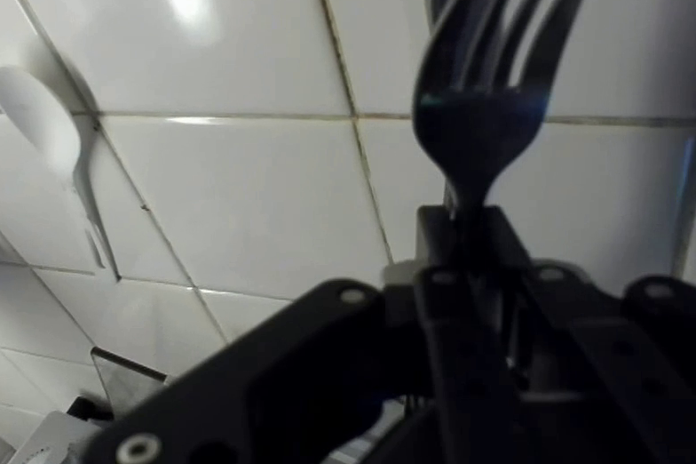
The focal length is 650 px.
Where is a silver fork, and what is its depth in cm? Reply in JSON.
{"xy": [478, 114], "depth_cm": 14.0}
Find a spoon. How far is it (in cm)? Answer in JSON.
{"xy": [33, 108], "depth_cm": 25.1}
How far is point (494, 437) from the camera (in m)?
0.077
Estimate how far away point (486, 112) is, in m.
0.140
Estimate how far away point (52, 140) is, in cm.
26.4
